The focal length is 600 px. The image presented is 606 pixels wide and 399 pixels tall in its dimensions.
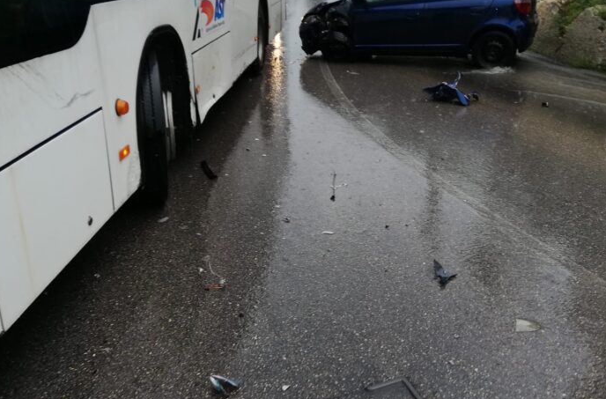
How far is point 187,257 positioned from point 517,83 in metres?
7.79

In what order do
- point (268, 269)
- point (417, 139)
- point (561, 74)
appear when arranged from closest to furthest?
point (268, 269)
point (417, 139)
point (561, 74)

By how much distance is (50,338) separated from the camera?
3263mm

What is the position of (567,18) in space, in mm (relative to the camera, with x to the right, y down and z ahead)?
(5464, -3746, 12316)

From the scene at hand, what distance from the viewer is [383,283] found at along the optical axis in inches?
153

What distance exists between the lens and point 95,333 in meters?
3.32

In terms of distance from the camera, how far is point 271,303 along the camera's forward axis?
11.9 ft

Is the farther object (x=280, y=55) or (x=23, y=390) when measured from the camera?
(x=280, y=55)

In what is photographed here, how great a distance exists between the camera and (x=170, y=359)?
10.2 feet

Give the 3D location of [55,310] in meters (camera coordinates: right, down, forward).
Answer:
(-1.45, 0.65, 3.52)

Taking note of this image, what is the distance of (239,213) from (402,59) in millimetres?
8313

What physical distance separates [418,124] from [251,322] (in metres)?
4.77

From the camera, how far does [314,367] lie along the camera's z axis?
3061mm

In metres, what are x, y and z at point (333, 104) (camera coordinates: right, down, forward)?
(0.43, -1.34, 8.46)

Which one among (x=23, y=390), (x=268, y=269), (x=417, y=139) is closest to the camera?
(x=23, y=390)

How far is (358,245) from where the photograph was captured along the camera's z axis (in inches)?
173

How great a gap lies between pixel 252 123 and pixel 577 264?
443 centimetres

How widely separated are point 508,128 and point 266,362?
18.0ft

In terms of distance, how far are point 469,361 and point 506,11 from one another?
8.70 metres

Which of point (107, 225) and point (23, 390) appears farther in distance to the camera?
point (107, 225)

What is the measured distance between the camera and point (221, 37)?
6.90 metres

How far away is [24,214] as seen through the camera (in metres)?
2.58
